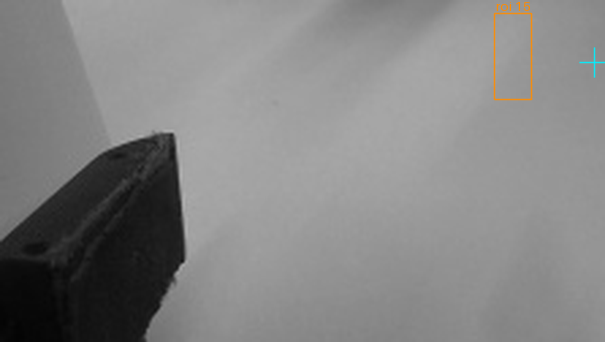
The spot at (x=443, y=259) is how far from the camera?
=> That's 15.7 cm.
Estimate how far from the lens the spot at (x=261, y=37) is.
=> Roughly 24.7 cm.
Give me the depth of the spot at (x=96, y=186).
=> Depth: 7.5 cm.
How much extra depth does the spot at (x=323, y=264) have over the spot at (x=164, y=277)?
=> About 7.4 cm further away.
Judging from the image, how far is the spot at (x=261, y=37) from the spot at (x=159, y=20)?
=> I'd say 5.1 cm.
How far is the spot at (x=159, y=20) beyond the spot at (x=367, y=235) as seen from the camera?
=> Close to 9.9 cm.
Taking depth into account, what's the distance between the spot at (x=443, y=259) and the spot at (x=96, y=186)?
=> The distance is about 10.6 cm.
